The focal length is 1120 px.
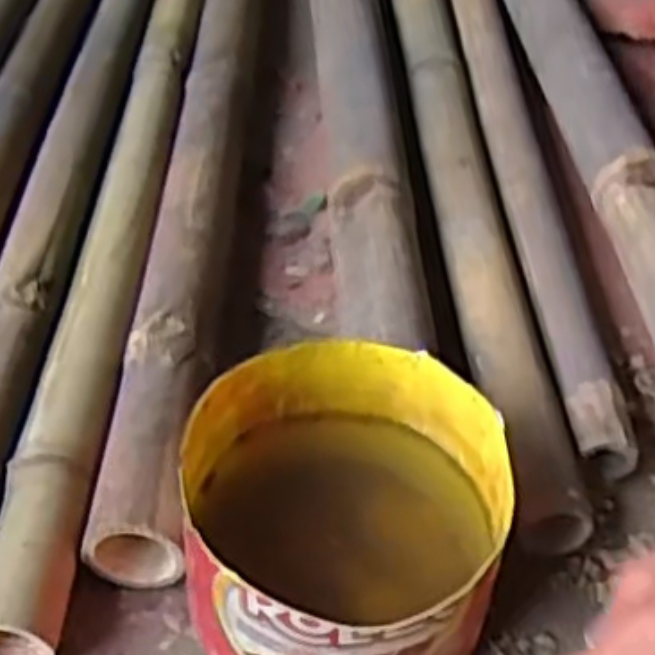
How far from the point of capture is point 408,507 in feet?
1.86

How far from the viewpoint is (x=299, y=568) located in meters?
0.53

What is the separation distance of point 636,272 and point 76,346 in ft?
1.08

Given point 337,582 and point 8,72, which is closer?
point 337,582

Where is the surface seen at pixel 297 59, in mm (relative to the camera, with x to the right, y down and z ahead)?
(-23, -208, 885)

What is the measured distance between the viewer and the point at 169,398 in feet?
1.87

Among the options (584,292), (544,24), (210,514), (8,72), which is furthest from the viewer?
(544,24)

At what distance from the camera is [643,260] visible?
2.216 ft

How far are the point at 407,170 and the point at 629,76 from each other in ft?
0.86

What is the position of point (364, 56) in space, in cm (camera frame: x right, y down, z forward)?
(2.5, -18.5, 78.2)

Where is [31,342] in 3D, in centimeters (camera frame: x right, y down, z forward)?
(-16.5, 0.8, 61.8)

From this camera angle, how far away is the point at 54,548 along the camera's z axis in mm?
520

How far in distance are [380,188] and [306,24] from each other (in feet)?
0.89

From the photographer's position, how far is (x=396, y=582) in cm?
53.7

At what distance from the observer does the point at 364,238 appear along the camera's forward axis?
0.66 meters

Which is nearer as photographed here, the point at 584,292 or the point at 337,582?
the point at 337,582

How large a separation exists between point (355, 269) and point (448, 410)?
13.2cm

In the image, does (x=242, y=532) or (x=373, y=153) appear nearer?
(x=242, y=532)

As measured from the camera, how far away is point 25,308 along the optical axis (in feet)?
2.06

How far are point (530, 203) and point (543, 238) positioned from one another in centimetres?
4.0

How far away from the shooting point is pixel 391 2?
2.841ft

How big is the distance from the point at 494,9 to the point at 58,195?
388mm

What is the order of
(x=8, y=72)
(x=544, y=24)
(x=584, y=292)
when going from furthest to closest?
(x=544, y=24), (x=8, y=72), (x=584, y=292)
